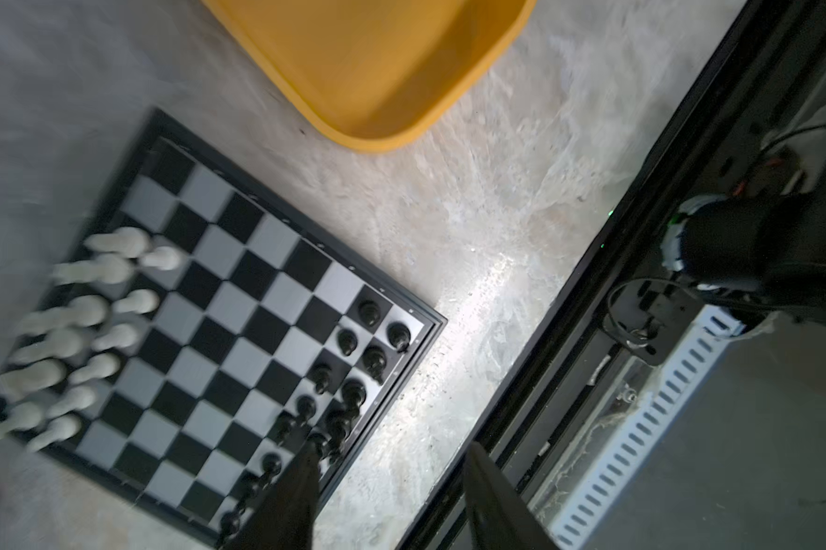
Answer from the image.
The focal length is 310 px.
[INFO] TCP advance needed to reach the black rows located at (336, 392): 11.9 cm
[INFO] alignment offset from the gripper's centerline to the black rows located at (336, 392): left 3.8 cm and down 9.5 cm
